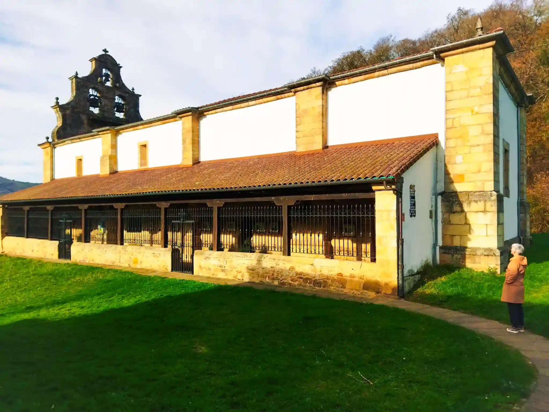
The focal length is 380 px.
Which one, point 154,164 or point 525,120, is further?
point 154,164

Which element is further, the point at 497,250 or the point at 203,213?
the point at 203,213

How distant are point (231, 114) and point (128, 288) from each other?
897 centimetres

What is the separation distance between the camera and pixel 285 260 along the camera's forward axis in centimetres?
1041

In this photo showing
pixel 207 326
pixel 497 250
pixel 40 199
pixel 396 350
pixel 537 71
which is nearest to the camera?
pixel 396 350

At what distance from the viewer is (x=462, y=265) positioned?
10.1 metres

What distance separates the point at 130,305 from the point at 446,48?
34.8ft

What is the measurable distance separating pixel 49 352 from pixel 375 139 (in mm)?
10358

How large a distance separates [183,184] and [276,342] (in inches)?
360

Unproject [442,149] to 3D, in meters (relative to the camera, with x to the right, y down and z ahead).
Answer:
(4.77, -1.61, 10.80)

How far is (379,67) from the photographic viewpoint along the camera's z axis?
12.1 m

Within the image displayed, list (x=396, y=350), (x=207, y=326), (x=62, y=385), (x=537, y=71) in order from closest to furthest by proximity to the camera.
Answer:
(x=62, y=385) < (x=396, y=350) < (x=207, y=326) < (x=537, y=71)

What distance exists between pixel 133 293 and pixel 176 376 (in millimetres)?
5576

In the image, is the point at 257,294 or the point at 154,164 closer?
the point at 257,294

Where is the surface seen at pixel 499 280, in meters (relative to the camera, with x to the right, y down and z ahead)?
(5.35, 1.78, 9.01)

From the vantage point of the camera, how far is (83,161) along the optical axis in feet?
75.0

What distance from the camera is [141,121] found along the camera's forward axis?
64.5 ft

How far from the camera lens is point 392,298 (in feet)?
27.9

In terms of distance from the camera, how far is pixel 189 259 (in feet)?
46.7

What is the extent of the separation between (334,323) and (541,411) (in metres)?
3.38

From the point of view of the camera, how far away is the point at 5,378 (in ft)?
14.9

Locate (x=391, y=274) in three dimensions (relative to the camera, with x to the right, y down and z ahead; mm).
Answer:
(2671, 1563, 8656)

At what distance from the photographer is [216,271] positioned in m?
11.8
